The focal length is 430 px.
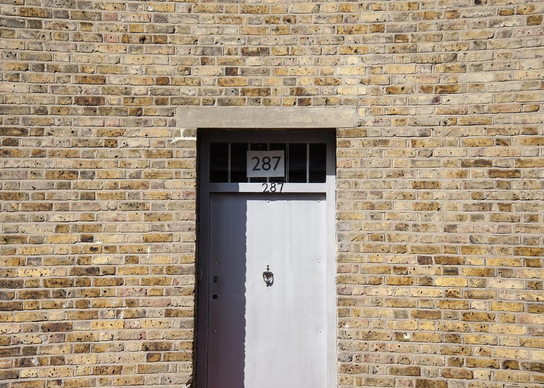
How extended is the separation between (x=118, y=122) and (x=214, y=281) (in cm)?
146

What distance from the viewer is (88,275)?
10.6ft

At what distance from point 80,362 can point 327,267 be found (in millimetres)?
1989

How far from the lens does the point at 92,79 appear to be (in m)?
3.34

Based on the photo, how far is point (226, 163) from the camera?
11.7ft

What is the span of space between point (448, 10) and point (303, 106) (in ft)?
4.39

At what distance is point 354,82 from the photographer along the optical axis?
3.35m

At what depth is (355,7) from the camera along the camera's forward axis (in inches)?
133

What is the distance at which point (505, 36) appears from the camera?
328 centimetres

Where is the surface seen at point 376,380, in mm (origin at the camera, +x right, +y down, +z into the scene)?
(770, 1368, 3158)

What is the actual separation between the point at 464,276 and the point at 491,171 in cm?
81

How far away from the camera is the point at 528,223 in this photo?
3.17m

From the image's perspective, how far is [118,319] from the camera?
10.5ft

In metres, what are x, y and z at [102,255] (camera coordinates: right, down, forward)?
(-1.28, 0.47, 3.25)

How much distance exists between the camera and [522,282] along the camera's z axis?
3.13m

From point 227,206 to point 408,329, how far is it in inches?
66.1

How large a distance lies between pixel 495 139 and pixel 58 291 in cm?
346

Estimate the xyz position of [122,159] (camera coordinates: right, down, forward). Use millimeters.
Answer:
(-1148, -265, 3305)
